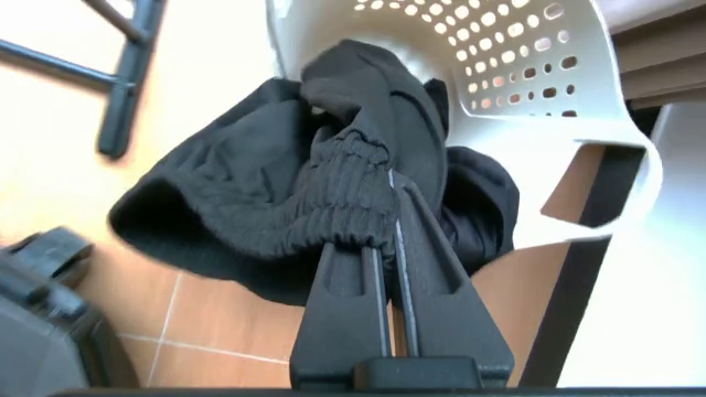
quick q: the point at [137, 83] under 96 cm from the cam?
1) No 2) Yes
2)
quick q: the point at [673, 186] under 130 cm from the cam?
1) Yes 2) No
1)
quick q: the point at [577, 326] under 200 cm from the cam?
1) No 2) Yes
2)
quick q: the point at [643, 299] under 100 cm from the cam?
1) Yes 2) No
1)
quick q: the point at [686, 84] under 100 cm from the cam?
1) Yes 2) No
1)
